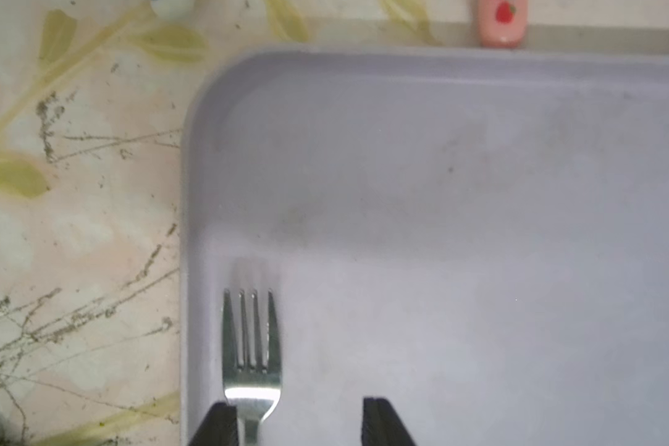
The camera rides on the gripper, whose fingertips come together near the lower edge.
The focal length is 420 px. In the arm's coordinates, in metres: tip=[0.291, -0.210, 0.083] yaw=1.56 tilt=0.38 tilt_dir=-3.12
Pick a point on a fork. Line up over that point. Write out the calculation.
Fork: at (252, 364)
Where the gripper would land: (303, 310)
Gap right in the picture ≈ -0.021 m
Gap up in the picture ≈ -0.020 m
Picture right, in the arm's axes = (cos(yaw), sin(yaw)) = (cos(1.56), sin(1.56)) = (0.011, 1.000)
Picture up, in the arm's axes = (-sin(yaw), cos(yaw)) = (-1.000, 0.011)
Move = gap right × picture right + gap up × picture up = -0.021 × (0.011, 1.000) + (-0.020) × (-1.000, 0.011) = (0.020, -0.021) m
Target = tip + move = (0.291, -0.210) + (0.020, -0.021) = (0.311, -0.231) m
Length of the move = √(0.020² + (-0.021)²) = 0.029 m
Lined up to begin with (within 0.02 m)? 0.029 ≥ 0.02, so no
